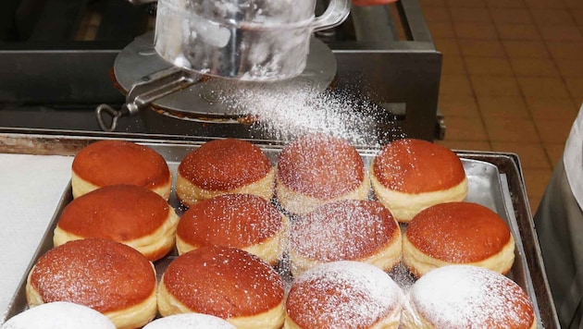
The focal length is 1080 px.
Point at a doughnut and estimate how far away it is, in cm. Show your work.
Pixel: (120, 219)
Edges: (61, 214), (177, 224)
Span in the image = sqrt((177 - 61)^2 + (224 - 214)^2) = 116 px
True span: about 9.4 cm
Depth = focal length * true span / span in the image = 1080 * 9.4 / 116 = 87.5 cm
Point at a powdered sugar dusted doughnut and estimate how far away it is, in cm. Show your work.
Pixel: (345, 236)
Edges: (290, 240), (400, 231)
Span in the image = sqrt((400 - 290)^2 + (240 - 231)^2) = 110 px
True span: about 8.9 cm
Depth = focal length * true span / span in the image = 1080 * 8.9 / 110 = 87.4 cm
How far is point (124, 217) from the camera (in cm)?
86.6
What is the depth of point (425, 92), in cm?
111.7
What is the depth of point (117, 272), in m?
0.81
